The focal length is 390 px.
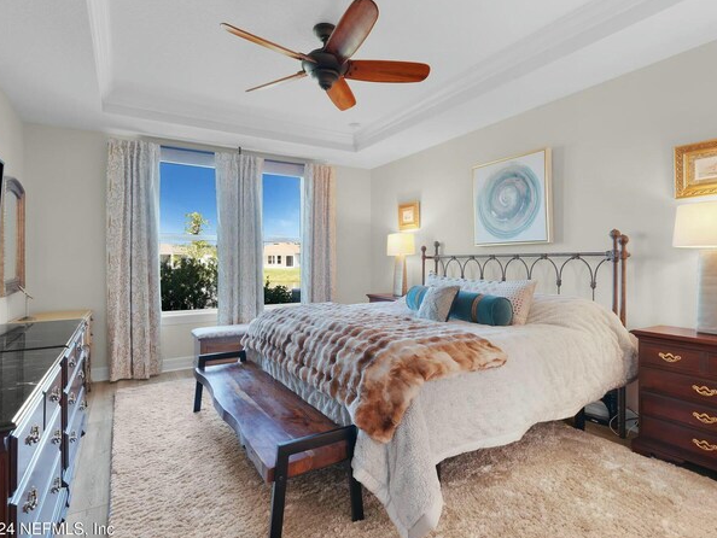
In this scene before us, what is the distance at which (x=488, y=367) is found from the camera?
209cm

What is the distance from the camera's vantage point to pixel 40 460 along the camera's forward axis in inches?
54.6

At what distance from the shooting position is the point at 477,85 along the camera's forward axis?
131 inches

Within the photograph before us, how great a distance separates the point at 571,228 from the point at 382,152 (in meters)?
2.53

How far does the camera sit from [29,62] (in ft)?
8.57

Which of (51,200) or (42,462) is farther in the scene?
(51,200)

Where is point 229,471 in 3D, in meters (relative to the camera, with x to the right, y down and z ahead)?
(-0.75, 1.18, 2.29)

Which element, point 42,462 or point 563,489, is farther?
point 563,489

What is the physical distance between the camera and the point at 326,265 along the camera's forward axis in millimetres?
5461

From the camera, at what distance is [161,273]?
15.4 ft

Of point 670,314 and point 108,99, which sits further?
point 108,99

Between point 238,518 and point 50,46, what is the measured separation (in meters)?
3.00

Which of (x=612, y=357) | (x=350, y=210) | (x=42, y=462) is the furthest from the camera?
(x=350, y=210)

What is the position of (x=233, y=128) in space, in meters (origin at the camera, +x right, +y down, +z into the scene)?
(-1.37, -1.54, 4.26)

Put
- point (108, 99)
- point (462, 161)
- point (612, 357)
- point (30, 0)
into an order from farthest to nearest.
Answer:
1. point (462, 161)
2. point (108, 99)
3. point (612, 357)
4. point (30, 0)

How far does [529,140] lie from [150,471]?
389 centimetres

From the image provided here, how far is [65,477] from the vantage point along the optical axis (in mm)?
1962

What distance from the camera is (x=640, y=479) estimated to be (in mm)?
2222

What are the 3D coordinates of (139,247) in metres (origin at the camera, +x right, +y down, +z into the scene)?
(-2.38, -0.23, 4.21)

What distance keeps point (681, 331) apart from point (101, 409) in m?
4.34

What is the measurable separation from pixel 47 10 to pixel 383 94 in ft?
8.29

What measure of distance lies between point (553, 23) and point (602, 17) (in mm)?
297

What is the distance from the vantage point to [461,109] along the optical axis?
3589mm
